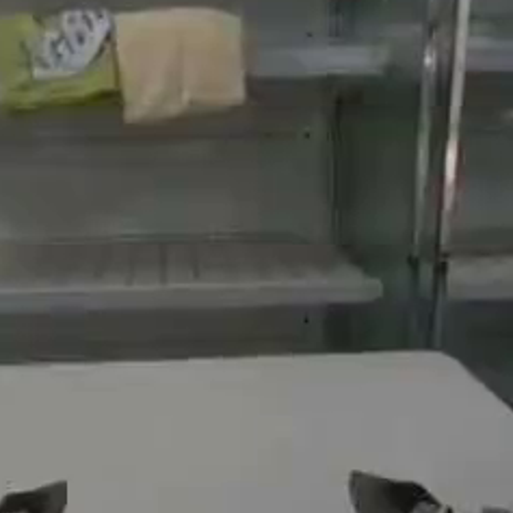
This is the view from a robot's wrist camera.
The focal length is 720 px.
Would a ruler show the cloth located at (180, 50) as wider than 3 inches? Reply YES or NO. YES
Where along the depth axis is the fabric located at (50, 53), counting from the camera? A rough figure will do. 42 inches
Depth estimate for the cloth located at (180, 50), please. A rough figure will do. 43 inches
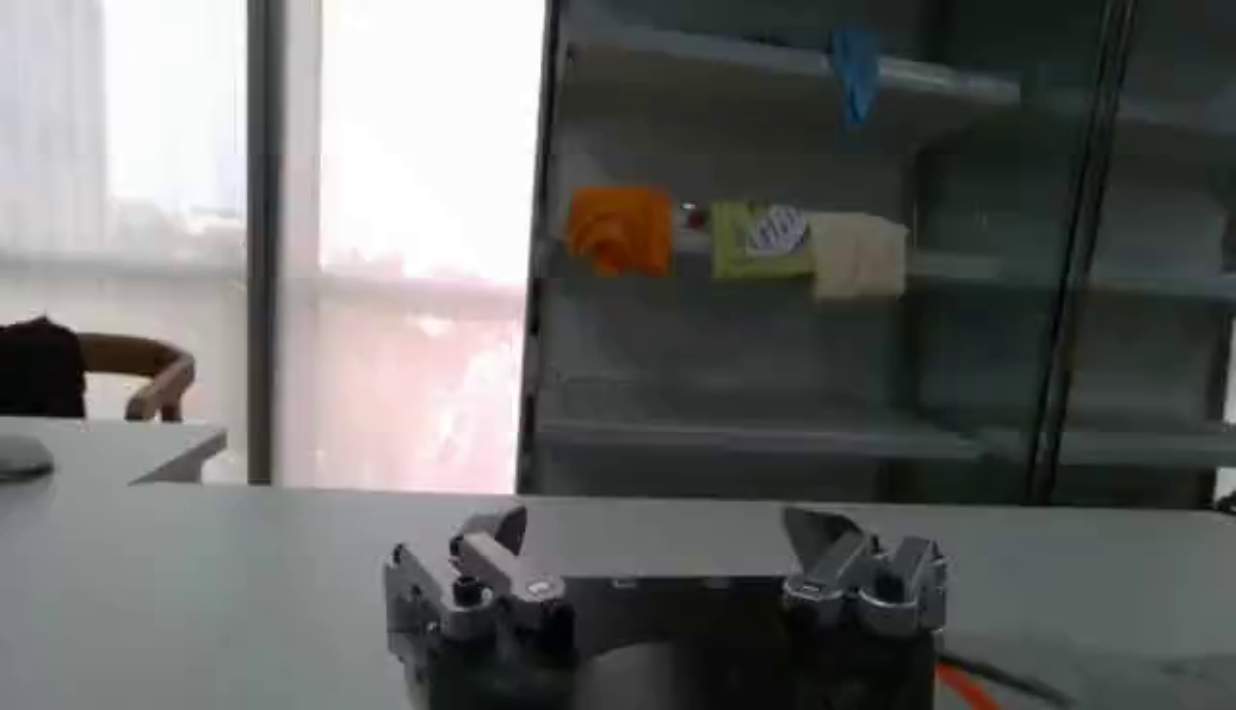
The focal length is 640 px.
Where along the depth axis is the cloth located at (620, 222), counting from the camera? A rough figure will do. 44 inches
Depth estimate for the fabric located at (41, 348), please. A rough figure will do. 55 inches
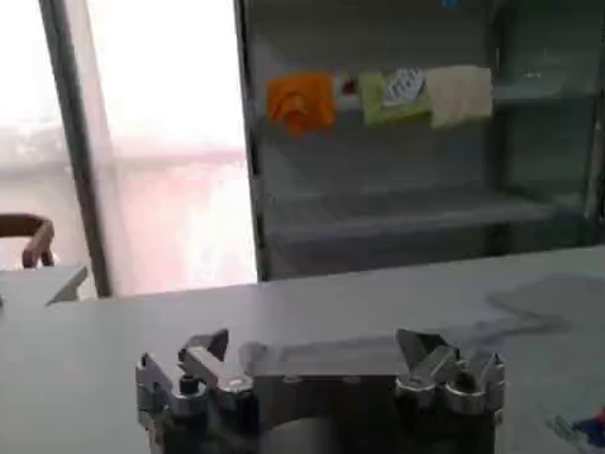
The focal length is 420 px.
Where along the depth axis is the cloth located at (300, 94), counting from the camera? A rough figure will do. 44 inches
